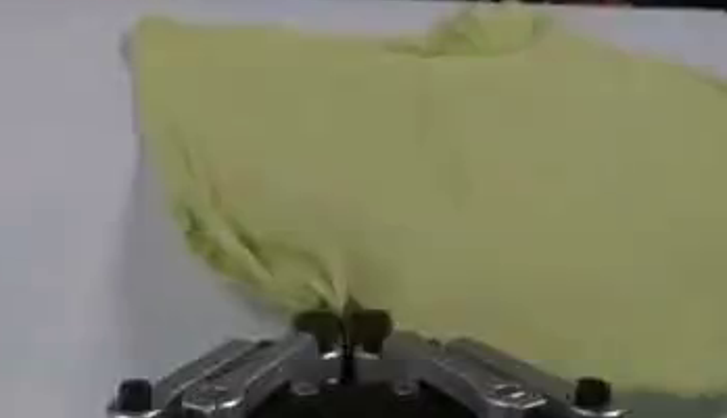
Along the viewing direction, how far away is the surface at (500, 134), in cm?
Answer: 49.2
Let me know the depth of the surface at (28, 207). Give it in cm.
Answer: 33.8
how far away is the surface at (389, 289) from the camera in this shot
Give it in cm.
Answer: 33.5
